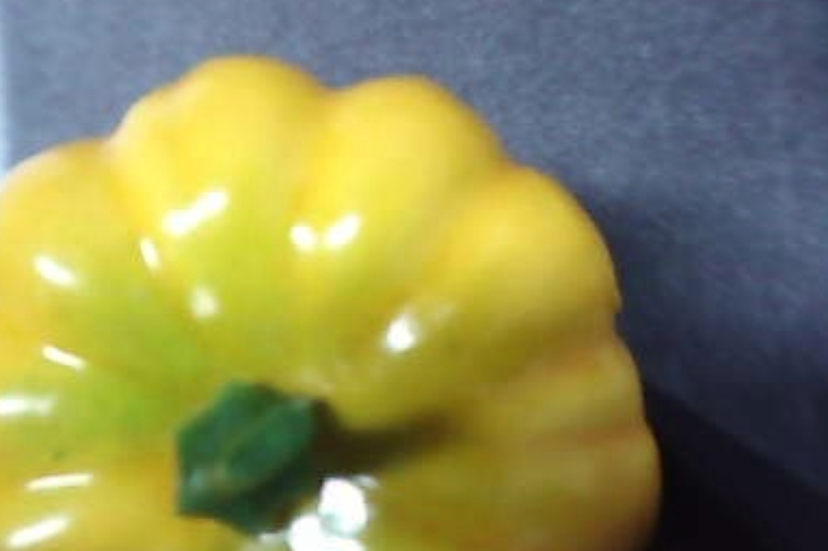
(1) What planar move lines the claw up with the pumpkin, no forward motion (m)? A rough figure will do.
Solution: Left by 0.00 metres / up by 0.02 metres.
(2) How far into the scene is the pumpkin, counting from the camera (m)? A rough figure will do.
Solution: 0.09 metres.
